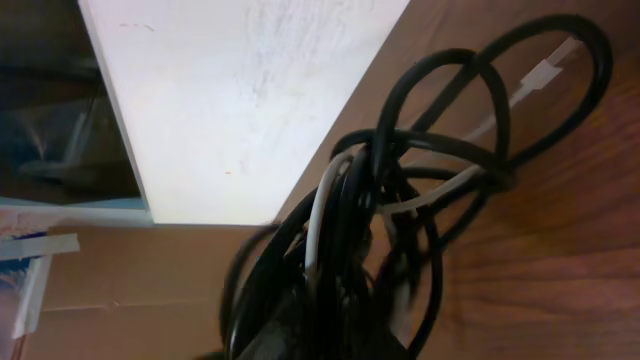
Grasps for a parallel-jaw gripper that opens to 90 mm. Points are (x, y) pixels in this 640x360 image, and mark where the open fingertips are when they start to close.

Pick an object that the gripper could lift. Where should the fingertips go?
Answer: [[543, 104], [591, 161]]

